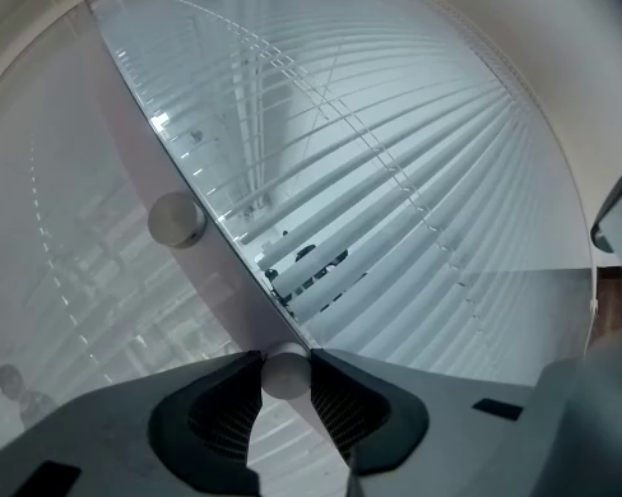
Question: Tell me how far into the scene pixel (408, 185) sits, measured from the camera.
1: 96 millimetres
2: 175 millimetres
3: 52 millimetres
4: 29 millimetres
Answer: 2

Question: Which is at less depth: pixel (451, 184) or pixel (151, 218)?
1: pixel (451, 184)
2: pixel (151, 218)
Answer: 2

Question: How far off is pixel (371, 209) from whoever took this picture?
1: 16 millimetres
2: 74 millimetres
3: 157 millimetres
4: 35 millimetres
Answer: 3

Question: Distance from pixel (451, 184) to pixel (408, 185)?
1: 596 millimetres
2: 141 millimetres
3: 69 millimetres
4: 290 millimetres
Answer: 3

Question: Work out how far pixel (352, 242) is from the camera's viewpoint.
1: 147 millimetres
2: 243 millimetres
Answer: 1

